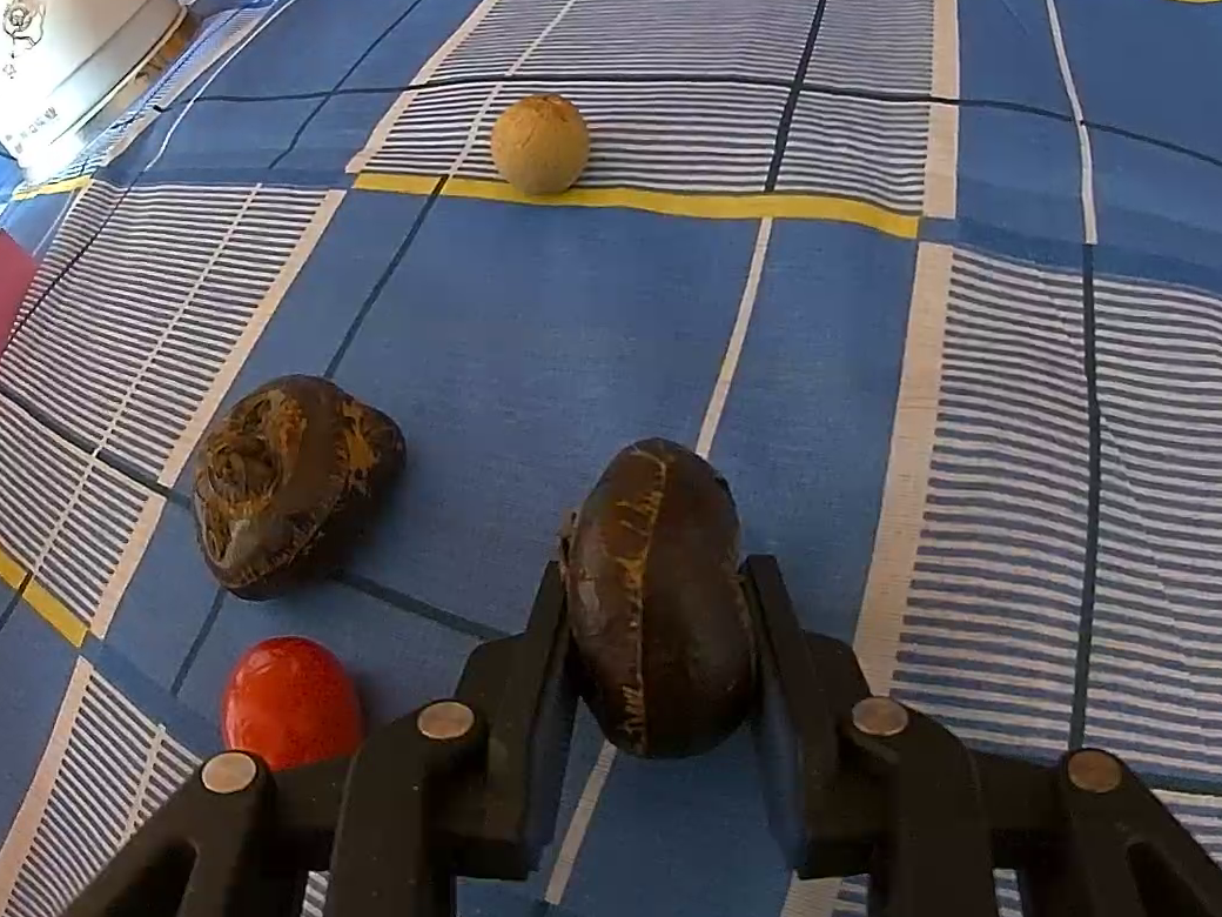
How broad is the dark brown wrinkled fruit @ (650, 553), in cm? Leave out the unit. 2.4
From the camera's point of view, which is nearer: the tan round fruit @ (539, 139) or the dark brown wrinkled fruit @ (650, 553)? dark brown wrinkled fruit
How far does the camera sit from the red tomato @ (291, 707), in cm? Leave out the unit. 10.1
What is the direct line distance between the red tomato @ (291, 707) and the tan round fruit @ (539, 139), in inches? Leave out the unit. 5.4
